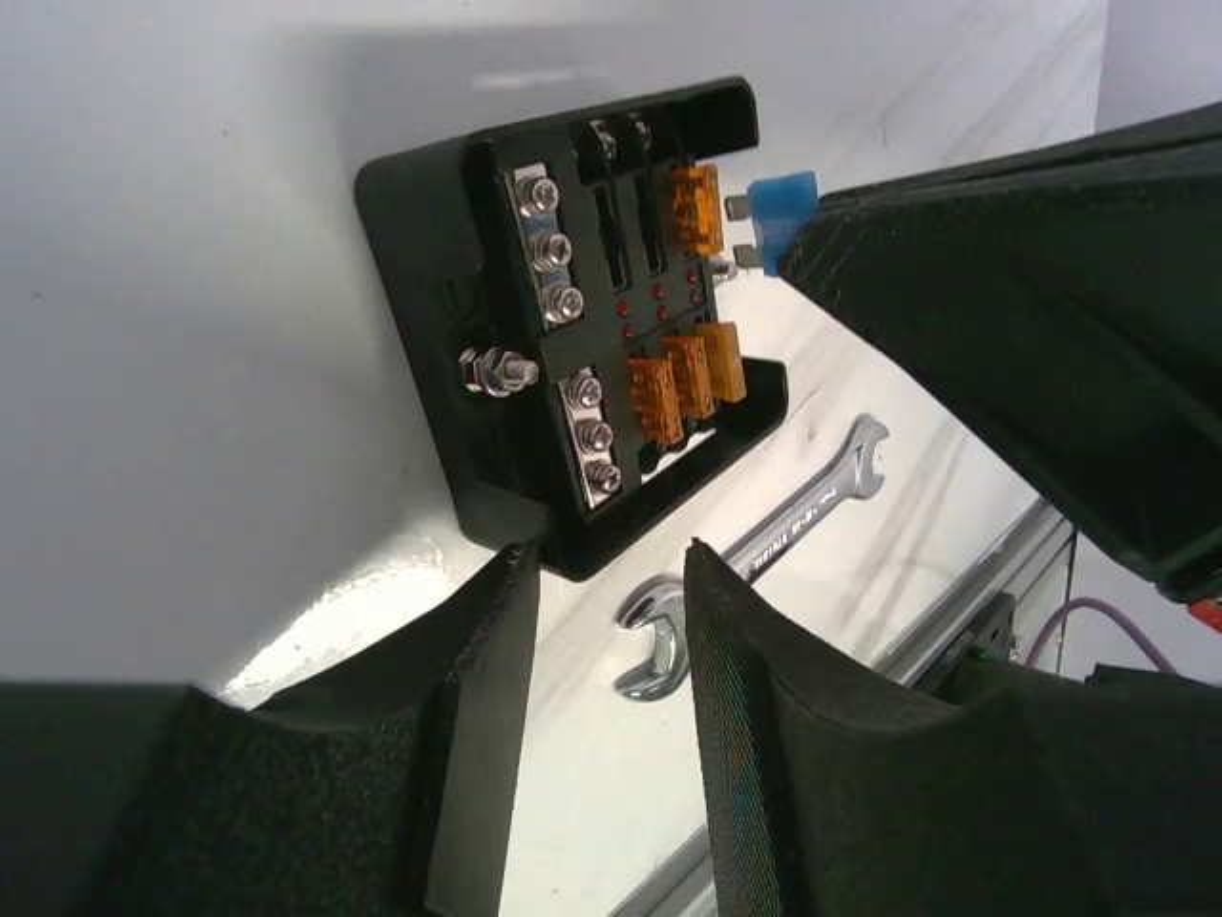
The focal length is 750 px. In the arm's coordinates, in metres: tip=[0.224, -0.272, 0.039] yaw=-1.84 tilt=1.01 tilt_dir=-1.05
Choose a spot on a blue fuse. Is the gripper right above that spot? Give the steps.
Blue fuse: at (778, 205)
Spot straight below the gripper: (579, 551)
Offset right in the picture ≈ 0.021 m
Offset up in the picture ≈ 0.065 m
Picture right, in the arm's axes = (cos(yaw), sin(yaw)) = (cos(-1.84), sin(-1.84)) = (-0.266, -0.964)
Picture up, in the arm's axes = (-sin(yaw), cos(yaw)) = (0.964, -0.266)
Move = offset right × picture right + offset up × picture up = 0.021 × (-0.266, -0.964) + 0.065 × (0.964, -0.266) = (0.057, -0.038) m
Target = tip + move = (0.224, -0.272) + (0.057, -0.038) = (0.281, -0.310) m
Distance to move = √(0.057² + (-0.038)²) = 0.069 m
Lined up (within 0.02 m)? 0.069 ≥ 0.02, so no
